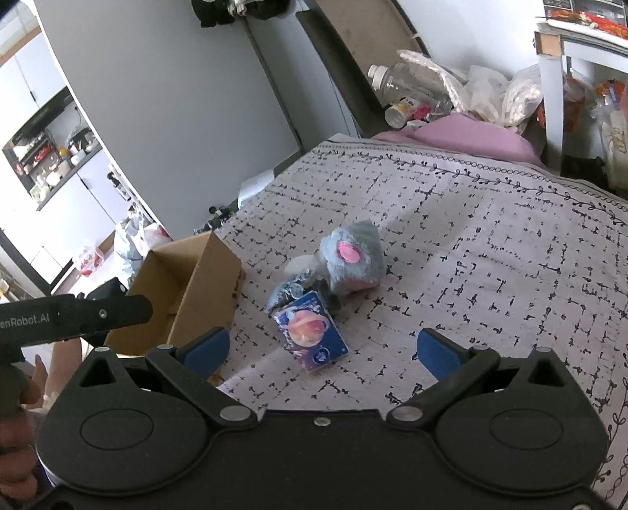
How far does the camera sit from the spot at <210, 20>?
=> 955mm
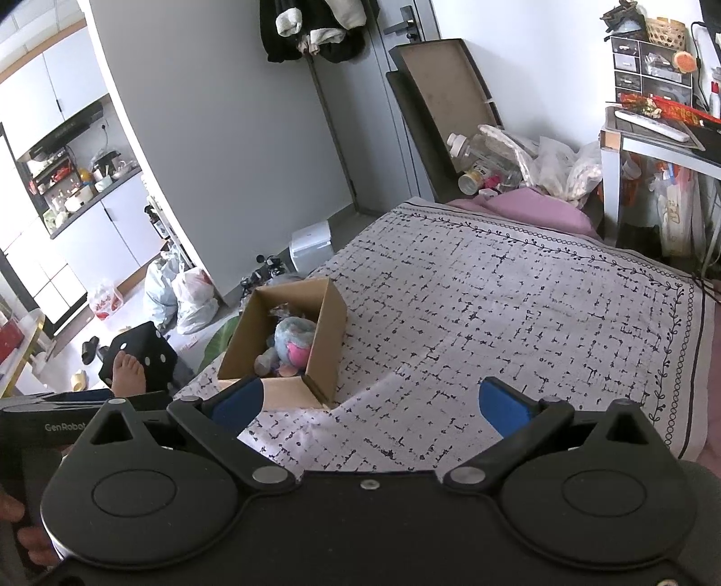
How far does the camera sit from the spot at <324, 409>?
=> 479mm
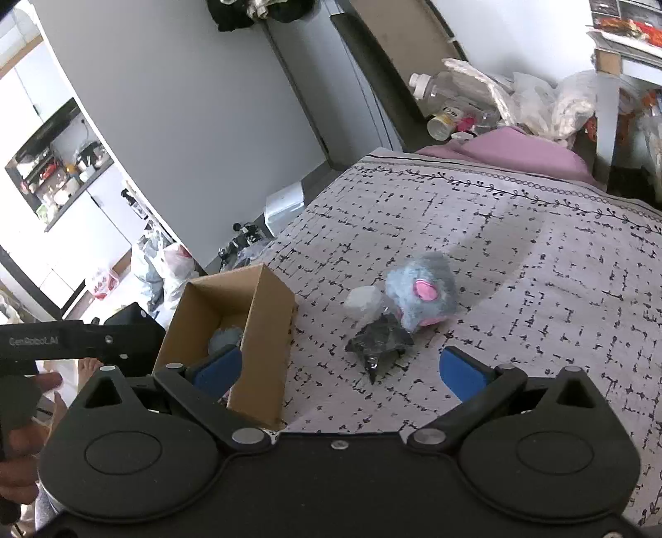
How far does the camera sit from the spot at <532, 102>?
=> 504mm
